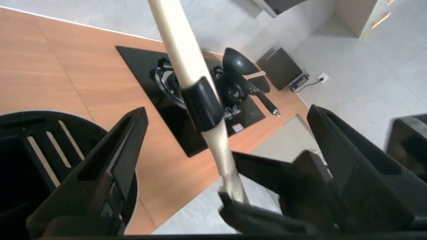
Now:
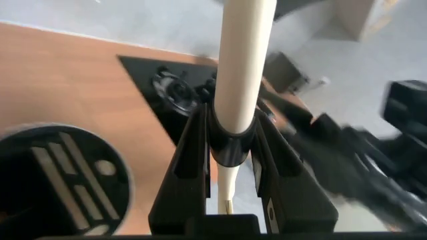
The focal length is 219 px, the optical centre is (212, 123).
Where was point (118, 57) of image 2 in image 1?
[117, 48]
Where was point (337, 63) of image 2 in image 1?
[337, 60]
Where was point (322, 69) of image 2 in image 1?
[321, 66]
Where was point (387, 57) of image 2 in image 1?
[387, 54]
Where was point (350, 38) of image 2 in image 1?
[350, 35]
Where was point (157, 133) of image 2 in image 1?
[158, 128]
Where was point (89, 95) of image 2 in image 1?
[87, 86]
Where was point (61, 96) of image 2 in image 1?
[57, 87]
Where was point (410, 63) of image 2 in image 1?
[409, 61]
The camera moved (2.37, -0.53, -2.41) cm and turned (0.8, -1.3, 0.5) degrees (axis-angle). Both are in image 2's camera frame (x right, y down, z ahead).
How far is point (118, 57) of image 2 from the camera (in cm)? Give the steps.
In image 1: (117, 48)
Lens distortion: small
Without the rotation = (117, 48) rotated by (-0.8, 1.3, -0.5) degrees = (123, 53)
Parallax in x = 123 - 118 = 5 px, too small to triangulate
Depth: about 68.8 cm
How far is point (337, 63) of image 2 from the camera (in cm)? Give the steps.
In image 1: (337, 60)
Lens distortion: small
Without the rotation = (337, 60) rotated by (-0.8, 1.3, -0.5) degrees = (343, 61)
Parallax in x = 343 - 337 = 6 px, too small to triangulate
Depth: about 167.2 cm
